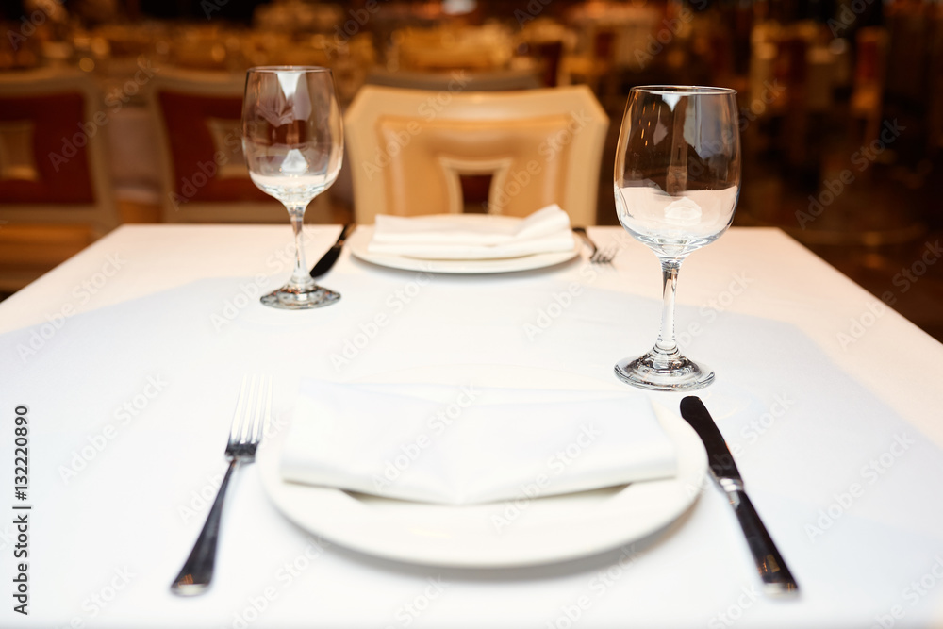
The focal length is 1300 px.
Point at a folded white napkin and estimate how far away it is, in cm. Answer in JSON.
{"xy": [471, 441], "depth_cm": 80.4}
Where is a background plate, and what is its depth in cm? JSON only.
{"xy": [456, 265], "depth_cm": 129.5}
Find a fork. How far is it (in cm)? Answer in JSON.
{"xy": [237, 456], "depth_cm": 85.5}
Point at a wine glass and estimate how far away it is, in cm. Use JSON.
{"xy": [676, 201], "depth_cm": 96.0}
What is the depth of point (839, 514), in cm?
79.9
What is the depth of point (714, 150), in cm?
94.0
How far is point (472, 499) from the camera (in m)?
0.769
